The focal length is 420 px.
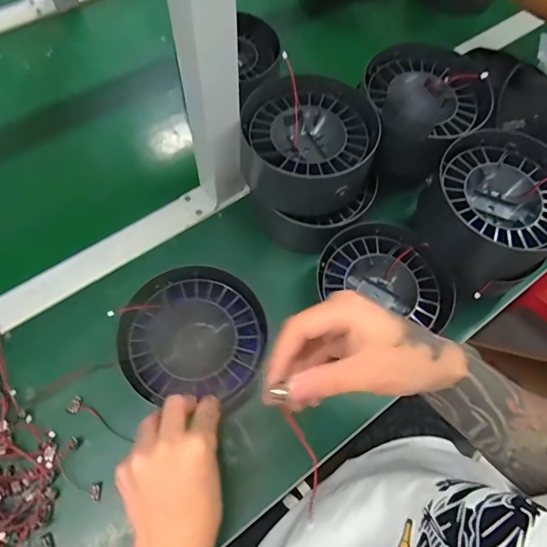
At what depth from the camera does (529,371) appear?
1153 mm

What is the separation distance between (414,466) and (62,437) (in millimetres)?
391

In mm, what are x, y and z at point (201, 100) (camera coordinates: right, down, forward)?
(-64, -154, 374)

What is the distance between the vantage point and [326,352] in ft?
0.996

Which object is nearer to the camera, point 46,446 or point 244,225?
point 46,446

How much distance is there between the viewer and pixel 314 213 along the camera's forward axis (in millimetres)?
455

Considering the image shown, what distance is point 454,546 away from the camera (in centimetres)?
29.4

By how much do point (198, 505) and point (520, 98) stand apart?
1.862ft

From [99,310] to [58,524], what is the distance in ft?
0.667

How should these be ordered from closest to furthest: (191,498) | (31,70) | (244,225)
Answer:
(191,498) < (244,225) < (31,70)

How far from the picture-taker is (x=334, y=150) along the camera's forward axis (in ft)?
1.447

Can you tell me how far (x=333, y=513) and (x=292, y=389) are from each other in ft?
0.819

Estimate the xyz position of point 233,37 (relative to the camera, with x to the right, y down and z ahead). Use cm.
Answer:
(-3.2, -19.1, 34.1)

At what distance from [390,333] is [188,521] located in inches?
7.36

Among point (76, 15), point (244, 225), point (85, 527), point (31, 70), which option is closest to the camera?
point (85, 527)

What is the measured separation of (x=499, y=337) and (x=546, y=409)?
3.612 ft

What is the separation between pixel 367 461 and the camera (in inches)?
21.27

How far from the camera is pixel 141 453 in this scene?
296mm

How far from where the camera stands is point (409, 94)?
48.1cm

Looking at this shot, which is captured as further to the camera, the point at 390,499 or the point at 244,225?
the point at 244,225

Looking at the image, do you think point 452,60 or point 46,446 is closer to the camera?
point 46,446

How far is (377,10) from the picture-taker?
0.796m

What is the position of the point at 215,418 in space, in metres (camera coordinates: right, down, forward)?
(-0.045, 0.113, 0.330)
